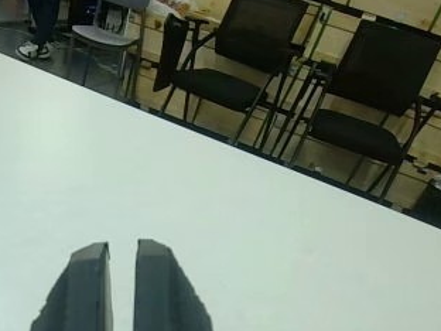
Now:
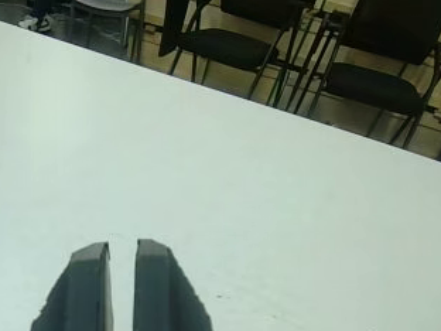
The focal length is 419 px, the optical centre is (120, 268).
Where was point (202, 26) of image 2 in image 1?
[196, 65]
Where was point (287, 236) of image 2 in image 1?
[266, 288]
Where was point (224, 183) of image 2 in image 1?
[208, 230]
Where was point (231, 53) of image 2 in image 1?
[222, 93]
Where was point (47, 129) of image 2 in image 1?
[39, 166]
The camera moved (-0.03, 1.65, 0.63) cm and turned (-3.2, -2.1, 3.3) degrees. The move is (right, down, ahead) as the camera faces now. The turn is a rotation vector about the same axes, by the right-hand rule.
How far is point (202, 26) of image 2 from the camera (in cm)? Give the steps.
In image 1: (196, 65)
Lens distortion: small
With the camera's turn undone = (196, 65) rotated by (3.2, 2.1, -3.3) degrees = (202, 29)
Shift in y = 29 − 26 = 3 px, too small to triangulate
Estimated depth ≈ 246.9 cm
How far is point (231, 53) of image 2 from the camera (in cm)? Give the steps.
In image 1: (222, 93)
Lens distortion: small
With the camera's turn undone = (222, 93) rotated by (3.2, 2.1, -3.3) degrees = (230, 57)
Shift in y = 57 − 53 = 4 px, too small to triangulate
Estimated depth ≈ 202.9 cm
